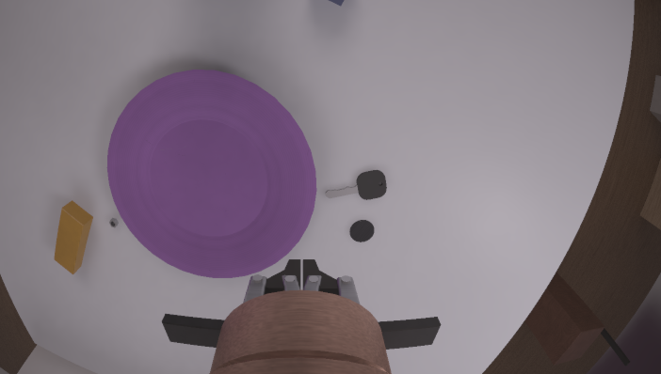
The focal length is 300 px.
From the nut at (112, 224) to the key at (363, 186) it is two hundred eighty-one millimetres.
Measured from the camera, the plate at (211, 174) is two hundred sixty-five millimetres away.
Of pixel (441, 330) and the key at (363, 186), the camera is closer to the key at (363, 186).
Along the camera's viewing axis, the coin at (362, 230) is three hundred millimetres out.
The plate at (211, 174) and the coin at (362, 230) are one hundred fifty-seven millimetres apart.
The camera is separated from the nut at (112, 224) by two hundred seventy-seven millimetres.
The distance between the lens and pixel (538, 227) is three hundred twenty-three millimetres.
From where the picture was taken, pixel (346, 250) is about three hundred ten millimetres away.
